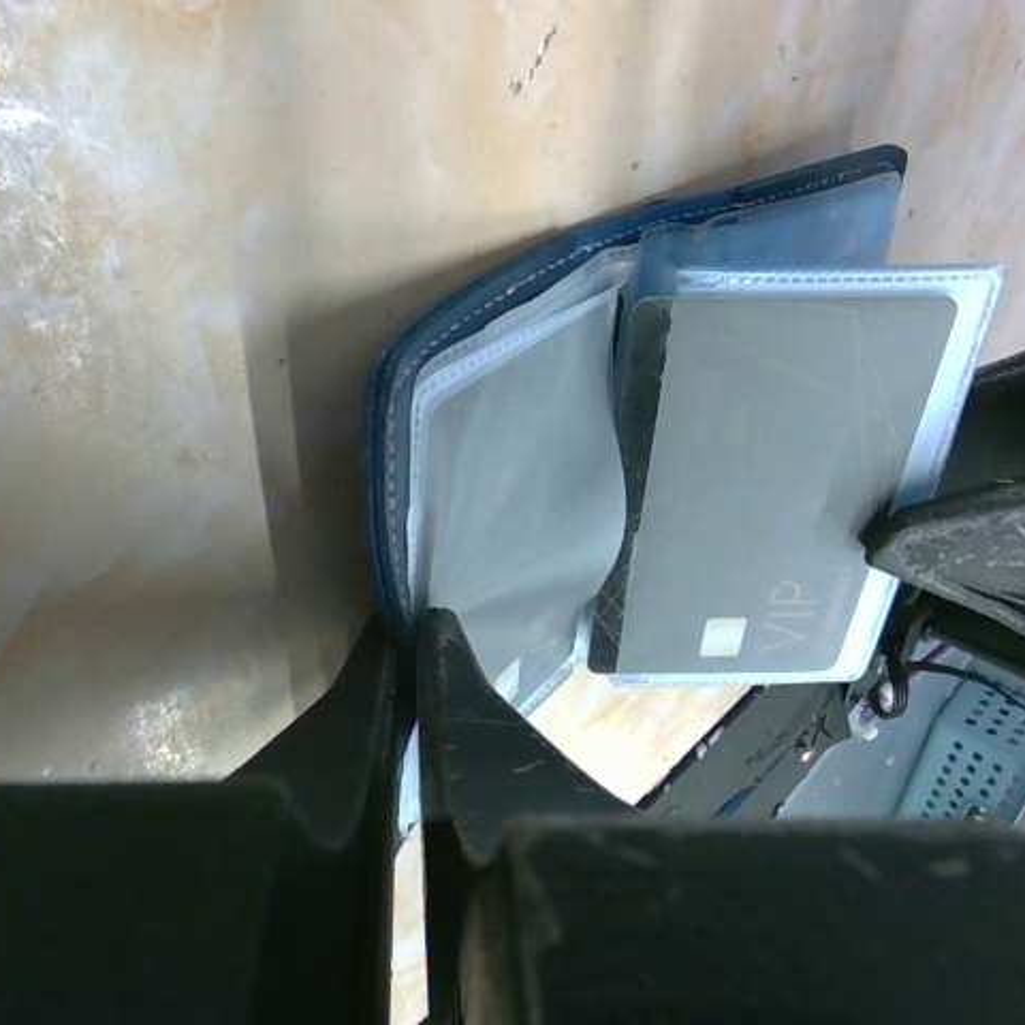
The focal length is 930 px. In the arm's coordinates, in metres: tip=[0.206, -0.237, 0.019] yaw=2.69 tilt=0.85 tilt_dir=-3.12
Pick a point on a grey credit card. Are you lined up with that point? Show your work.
Grey credit card: at (774, 492)
Where the gripper would land if lowered vertically: (379, 610)
Offset right in the image ≈ 0.070 m
Offset up in the image ≈ 0.009 m
Image right, in the arm's axes = (cos(yaw), sin(yaw)) = (cos(2.69), sin(2.69)) = (-0.900, 0.436)
Image up, in the arm's axes = (-sin(yaw), cos(yaw)) = (-0.436, -0.900)
Move = offset right × image right + offset up × image up = 0.070 × (-0.900, 0.436) + 0.009 × (-0.436, -0.900) = (-0.067, 0.022) m
New position = tip + move = (0.206, -0.237) + (-0.067, 0.022) = (0.139, -0.215) m
Distance to move = √((-0.067)² + 0.022²) = 0.071 m
Lined up (within 0.02 m)? 0.071 ≥ 0.02, so no
